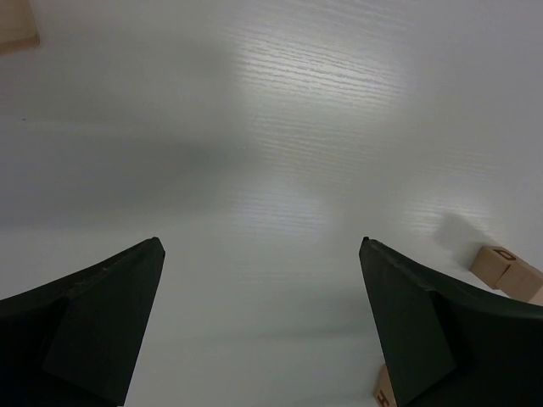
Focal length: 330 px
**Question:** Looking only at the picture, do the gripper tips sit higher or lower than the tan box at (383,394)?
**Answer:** higher

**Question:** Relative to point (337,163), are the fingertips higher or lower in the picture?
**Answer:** lower

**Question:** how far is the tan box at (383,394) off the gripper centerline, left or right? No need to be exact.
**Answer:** right by 5 inches

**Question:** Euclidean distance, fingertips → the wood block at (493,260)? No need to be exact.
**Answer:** 11 inches

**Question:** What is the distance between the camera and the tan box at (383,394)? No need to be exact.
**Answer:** 15 inches

